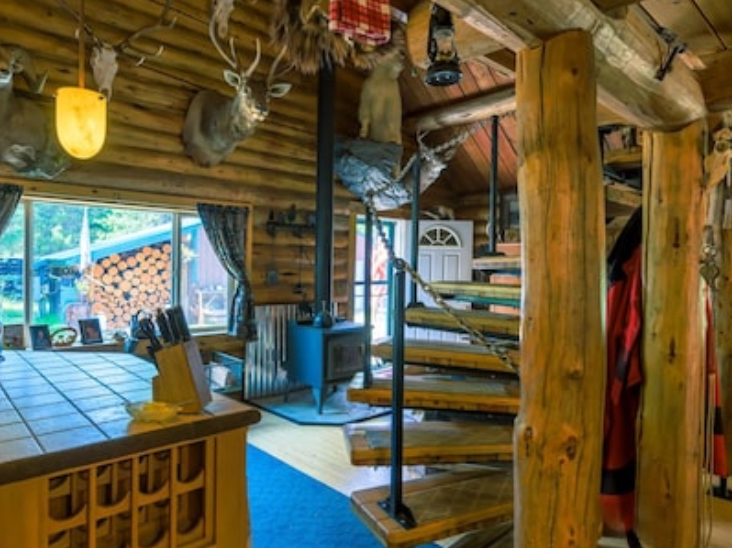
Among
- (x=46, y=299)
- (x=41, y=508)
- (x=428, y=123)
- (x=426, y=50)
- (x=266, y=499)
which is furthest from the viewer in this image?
(x=428, y=123)

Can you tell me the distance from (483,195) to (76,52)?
17.9ft

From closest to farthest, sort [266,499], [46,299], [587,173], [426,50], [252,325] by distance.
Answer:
[587,173] → [426,50] → [266,499] → [46,299] → [252,325]

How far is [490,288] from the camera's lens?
2975 millimetres

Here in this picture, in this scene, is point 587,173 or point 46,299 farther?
point 46,299

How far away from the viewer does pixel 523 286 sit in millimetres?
1637

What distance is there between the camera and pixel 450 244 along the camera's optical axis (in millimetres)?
6907

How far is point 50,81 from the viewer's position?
12.5 ft

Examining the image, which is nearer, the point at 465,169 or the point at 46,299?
the point at 46,299

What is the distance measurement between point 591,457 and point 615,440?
1.36 meters

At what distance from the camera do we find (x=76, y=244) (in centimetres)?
416

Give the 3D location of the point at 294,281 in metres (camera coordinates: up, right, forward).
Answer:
(-0.09, -0.88, 5.66)

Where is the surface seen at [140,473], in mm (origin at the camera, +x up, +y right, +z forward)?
(-649, -734, 1480)

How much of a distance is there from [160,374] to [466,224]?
18.8 ft

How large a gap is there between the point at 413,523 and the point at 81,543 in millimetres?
1134

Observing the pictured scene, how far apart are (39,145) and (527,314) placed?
148 inches

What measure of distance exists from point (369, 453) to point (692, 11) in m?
2.53

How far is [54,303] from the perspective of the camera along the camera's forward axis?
4.01 m

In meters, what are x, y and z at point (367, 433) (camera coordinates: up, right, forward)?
(-0.75, 0.00, 2.23)

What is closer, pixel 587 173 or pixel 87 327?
pixel 587 173

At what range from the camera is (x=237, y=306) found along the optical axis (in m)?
5.05

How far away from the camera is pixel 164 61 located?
443cm

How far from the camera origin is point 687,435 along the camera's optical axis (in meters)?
2.52
